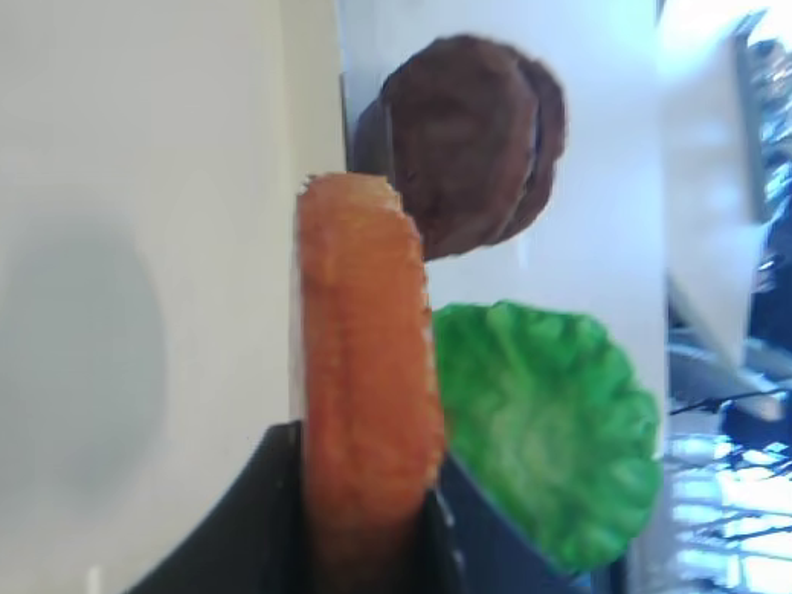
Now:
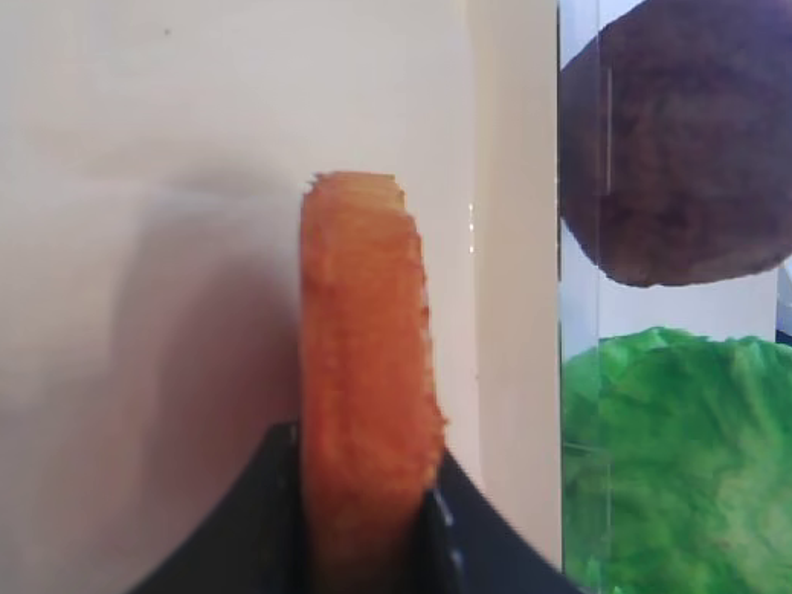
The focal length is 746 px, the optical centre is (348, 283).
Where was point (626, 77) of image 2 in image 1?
[399, 111]
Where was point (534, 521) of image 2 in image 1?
hidden
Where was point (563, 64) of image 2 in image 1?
[360, 104]
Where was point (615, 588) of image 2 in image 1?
hidden
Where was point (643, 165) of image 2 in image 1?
[412, 172]
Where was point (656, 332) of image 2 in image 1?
[448, 306]
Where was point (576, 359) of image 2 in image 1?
hidden
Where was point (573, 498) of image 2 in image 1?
hidden
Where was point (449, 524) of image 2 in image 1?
on the gripper
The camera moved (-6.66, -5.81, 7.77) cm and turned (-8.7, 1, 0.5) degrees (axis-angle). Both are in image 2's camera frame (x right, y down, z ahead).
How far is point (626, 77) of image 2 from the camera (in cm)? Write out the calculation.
In image 1: (399, 111)
Lens distortion: small
With the camera's turn undone = (399, 111) rotated by (8.7, -1, -0.5) degrees = (386, -14)
Parallax in x = 386 - 626 = -240 px
Pixels from centre = 386 - 348 = 38 px
Depth = (focal length * move right - pixels from centre * move ahead) / parallax = (746 * (-6.66) - 38 * 7.77) / (-240) = (-4968.36 - 295.26) / (-240) = -5263.62 / (-240) = 21.9 cm
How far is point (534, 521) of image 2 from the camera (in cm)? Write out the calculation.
In image 1: hidden, so can't triangulate
Depth by eye ~ 23.8 cm
